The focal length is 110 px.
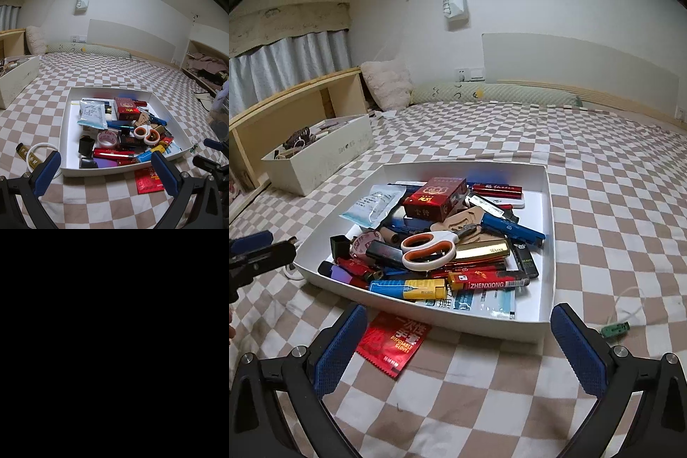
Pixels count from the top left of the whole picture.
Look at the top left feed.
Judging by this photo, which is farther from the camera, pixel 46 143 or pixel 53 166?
pixel 46 143

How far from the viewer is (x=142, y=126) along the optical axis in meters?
0.260

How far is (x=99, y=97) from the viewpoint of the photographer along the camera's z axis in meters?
0.370

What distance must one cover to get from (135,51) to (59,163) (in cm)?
135.2

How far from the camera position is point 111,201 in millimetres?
142

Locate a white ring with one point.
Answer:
(35, 149)

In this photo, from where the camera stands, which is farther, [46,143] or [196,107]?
[196,107]

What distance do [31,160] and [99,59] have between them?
2.871 ft

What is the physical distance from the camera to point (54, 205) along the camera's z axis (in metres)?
0.108

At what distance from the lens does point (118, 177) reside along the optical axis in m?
0.185

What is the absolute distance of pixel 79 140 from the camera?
0.234 metres

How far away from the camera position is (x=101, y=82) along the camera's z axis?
480mm

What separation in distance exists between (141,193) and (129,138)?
0.378ft

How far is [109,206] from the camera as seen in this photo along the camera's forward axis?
133 mm

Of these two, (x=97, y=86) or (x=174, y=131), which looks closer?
(x=174, y=131)

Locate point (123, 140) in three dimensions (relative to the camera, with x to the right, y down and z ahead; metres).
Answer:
(0.020, 0.052, 0.212)

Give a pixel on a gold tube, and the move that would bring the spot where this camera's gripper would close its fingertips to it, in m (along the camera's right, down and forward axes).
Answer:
(28, 156), offset (-0.155, 0.038, 0.023)

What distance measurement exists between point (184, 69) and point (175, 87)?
100.6cm

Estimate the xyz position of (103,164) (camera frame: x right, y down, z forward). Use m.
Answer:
(-0.018, 0.091, 0.181)

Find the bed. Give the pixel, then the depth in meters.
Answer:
(88, 74), 0.538 meters
